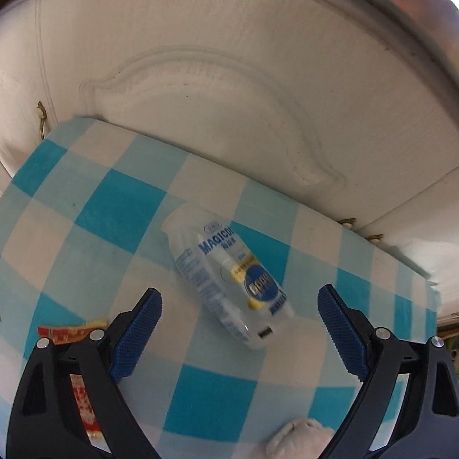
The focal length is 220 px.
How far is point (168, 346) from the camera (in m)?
0.121
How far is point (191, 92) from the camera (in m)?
0.135
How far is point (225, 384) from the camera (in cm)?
12.1
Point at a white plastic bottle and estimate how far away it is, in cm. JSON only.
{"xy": [235, 287], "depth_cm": 11.2}
